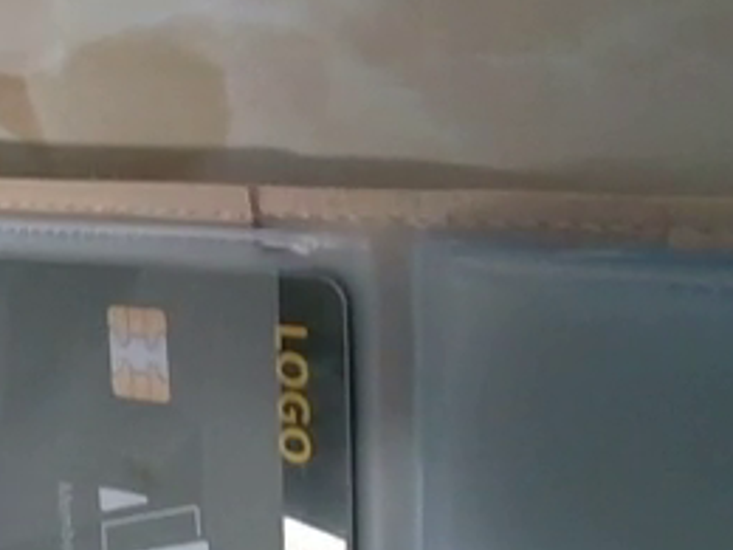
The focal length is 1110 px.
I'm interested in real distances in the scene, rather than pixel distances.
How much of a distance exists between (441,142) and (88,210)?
0.149 ft

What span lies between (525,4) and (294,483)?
0.056m

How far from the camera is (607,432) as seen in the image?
106mm

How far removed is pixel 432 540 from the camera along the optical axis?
0.116 m

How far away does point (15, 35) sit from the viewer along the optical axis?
138 mm

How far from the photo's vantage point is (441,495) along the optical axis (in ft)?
0.377

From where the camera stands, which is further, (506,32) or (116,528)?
(116,528)

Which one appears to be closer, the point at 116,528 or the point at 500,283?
the point at 500,283

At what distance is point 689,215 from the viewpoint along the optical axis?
0.345 feet

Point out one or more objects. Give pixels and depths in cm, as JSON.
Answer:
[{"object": "card holder", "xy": [731, 480], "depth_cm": 10.2}]

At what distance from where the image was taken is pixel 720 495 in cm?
10.3

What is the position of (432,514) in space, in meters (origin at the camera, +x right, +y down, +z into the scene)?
(0.007, 0.025, 0.116)

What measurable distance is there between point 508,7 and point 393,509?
0.171 ft

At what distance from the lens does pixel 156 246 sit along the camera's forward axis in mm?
128

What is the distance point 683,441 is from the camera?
4.07 inches

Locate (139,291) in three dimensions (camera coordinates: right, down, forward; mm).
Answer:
(-27, 2, 129)

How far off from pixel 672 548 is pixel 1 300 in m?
0.084
